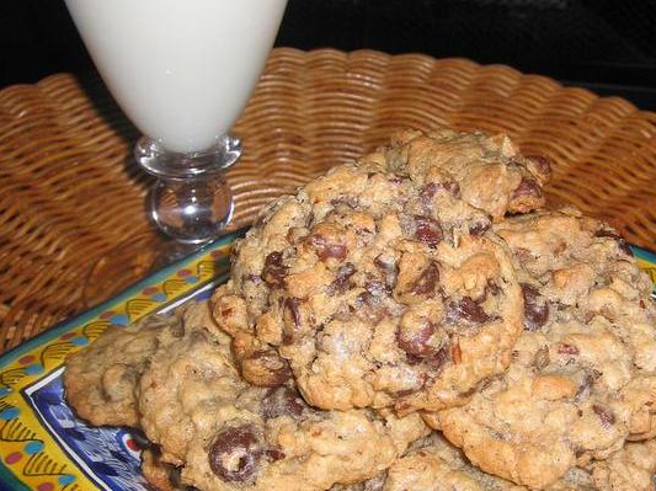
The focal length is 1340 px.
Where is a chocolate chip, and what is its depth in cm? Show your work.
Position in the image: (235, 454)
Edges: (223, 480), (250, 426)
Apparent size = sqrt((250 - 223)**2 + (480 - 426)**2) = 60 px
Real size ~ 1.4 cm
Distance = focal length * real size / apparent size = 1340 * 1.4 / 60 = 31.3 cm
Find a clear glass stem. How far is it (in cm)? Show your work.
Position in the image: (190, 188)
Edges: (180, 153), (203, 243)
Apparent size = sqrt((203 - 180)**2 + (243 - 153)**2) = 93 px
Real size ~ 3.3 cm
Distance = focal length * real size / apparent size = 1340 * 3.3 / 93 = 47.5 cm
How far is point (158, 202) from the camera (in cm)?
48.6
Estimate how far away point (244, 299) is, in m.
0.327
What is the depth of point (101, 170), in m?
0.506
